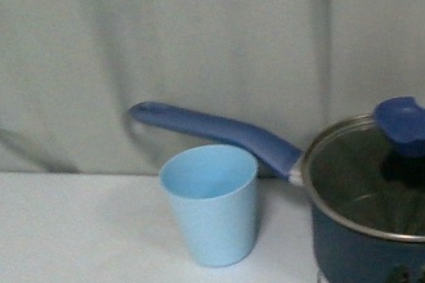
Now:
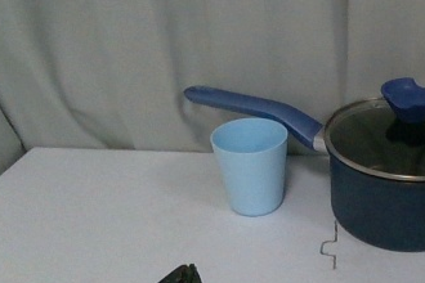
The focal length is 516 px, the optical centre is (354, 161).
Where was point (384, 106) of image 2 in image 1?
[377, 131]
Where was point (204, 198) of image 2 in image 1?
[158, 241]
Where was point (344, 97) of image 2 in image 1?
[328, 114]
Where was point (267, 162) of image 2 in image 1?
[232, 206]
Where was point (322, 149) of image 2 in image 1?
[301, 185]
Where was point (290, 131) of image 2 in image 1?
[261, 163]
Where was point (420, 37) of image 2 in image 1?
[422, 44]
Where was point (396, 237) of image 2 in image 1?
out of view
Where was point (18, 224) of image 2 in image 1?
out of view
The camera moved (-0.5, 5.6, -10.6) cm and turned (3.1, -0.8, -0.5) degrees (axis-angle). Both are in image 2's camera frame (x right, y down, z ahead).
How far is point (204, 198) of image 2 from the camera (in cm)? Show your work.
Match in image 1: (158, 241)
Lens distortion: small
Without the rotation = (158, 241) rotated by (-3.1, 0.8, 0.5) degrees = (164, 268)
Disparity in y = 268 - 198 = 70 px
Pixels from centre = 268 - 161 = 107 px
Depth = (focal length × move down - pixels from centre × move ahead) / disparity = (516 × 5.6 - 107 × (-10.6)) / 70 = (2889.6 - (-1134.2)) / 70 = 4023.8 / 70 = 57.5 cm
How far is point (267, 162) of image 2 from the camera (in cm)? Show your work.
Match in image 1: (232, 206)
Lens distortion: small
Without the rotation = (232, 206) rotated by (-3.1, 0.8, 0.5) degrees = (238, 233)
Disparity in y = 233 - 162 = 71 px
Pixels from centre = 233 - 161 = 72 px
Depth = (focal length × move down - pixels from centre × move ahead) / disparity = (516 × 5.6 - 72 × (-10.6)) / 71 = (2889.6 - (-763.2)) / 71 = 3652.8 / 71 = 51.4 cm
